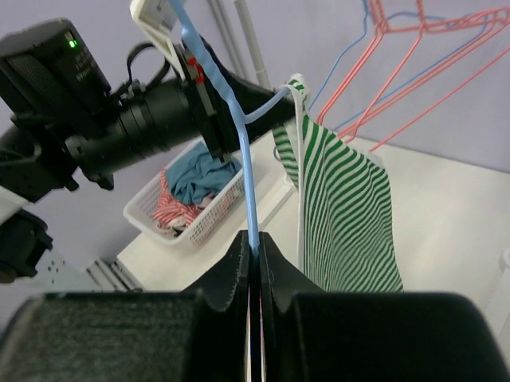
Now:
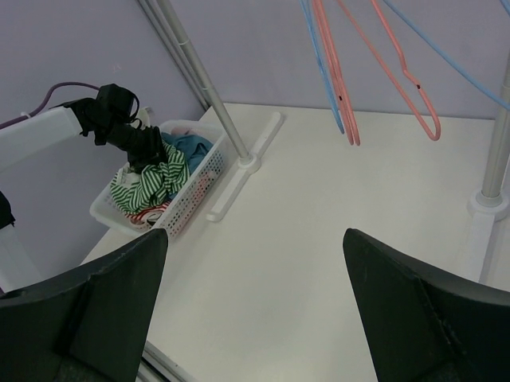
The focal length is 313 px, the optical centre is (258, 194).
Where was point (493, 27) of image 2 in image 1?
out of view
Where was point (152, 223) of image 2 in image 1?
[178, 230]
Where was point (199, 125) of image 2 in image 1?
hidden
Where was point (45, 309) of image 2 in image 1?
on the gripper
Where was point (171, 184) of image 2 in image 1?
[203, 198]
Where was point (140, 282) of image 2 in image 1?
on the gripper
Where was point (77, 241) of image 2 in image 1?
[105, 235]
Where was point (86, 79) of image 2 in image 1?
hidden
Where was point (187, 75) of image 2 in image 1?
hidden
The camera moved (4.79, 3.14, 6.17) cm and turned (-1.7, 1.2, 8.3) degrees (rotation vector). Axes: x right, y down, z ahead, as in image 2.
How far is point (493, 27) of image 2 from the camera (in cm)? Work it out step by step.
Match in image 1: out of view, so can't triangulate
Depth by eye ≈ 51.1 cm
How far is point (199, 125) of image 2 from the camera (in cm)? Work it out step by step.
Match in image 1: hidden, so can't triangulate
Depth by eye ≈ 87.3 cm
